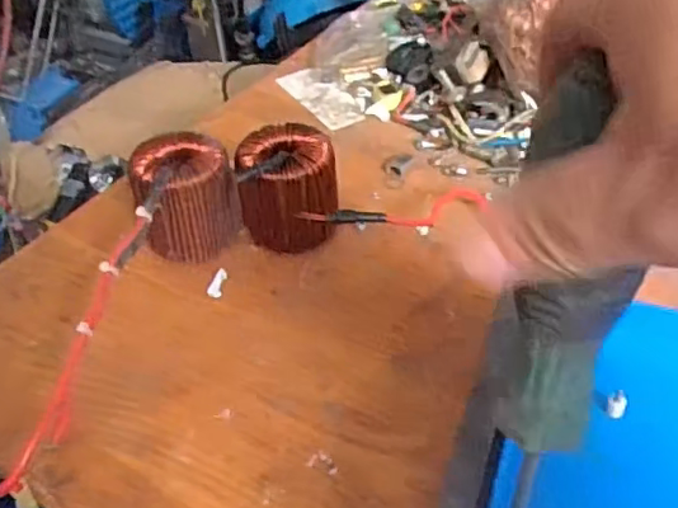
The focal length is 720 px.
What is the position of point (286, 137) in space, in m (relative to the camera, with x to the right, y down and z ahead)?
(-0.034, -0.076, 0.471)

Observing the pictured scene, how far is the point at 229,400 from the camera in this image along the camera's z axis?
16.27 inches

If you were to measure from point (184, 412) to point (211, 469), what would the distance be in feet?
0.136

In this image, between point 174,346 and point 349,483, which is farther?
point 174,346

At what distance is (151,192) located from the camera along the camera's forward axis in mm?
429

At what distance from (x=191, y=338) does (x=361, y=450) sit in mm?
130

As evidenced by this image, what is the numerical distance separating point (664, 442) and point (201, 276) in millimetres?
292

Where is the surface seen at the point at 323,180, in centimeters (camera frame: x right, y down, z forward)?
(-1.0, -4.7, 46.0)

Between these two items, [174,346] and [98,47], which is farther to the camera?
[98,47]

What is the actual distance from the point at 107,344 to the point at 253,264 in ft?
0.342

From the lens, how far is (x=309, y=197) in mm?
454

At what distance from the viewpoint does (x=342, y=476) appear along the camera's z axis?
373mm

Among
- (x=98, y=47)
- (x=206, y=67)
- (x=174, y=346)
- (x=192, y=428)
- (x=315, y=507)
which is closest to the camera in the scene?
(x=315, y=507)

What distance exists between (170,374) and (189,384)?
15 mm

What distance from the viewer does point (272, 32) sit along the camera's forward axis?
58.54 inches

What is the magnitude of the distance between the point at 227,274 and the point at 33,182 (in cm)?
70.0

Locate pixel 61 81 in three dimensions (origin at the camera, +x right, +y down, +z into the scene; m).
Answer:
(-0.570, -0.353, 1.483)

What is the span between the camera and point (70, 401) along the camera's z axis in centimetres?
39.8

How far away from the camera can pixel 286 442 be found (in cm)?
39.1

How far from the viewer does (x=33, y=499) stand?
0.364m

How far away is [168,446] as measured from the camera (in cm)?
39.3

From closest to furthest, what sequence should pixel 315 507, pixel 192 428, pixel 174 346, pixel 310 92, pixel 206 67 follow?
pixel 315 507
pixel 192 428
pixel 174 346
pixel 310 92
pixel 206 67
